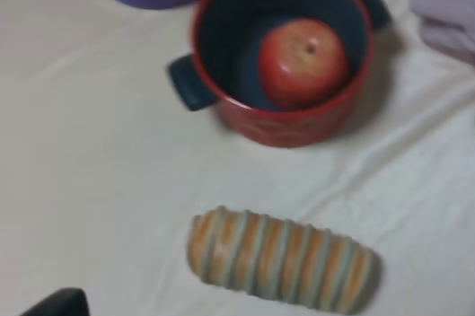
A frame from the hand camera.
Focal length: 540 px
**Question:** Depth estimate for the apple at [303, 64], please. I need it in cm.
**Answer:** About 42.9 centimeters.

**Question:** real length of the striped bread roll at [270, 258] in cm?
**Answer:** About 13.7 centimeters.

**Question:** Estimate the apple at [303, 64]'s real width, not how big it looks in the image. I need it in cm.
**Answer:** About 7.1 centimeters.

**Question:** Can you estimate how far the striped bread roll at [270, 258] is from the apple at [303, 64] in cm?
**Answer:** About 15.3 centimeters.

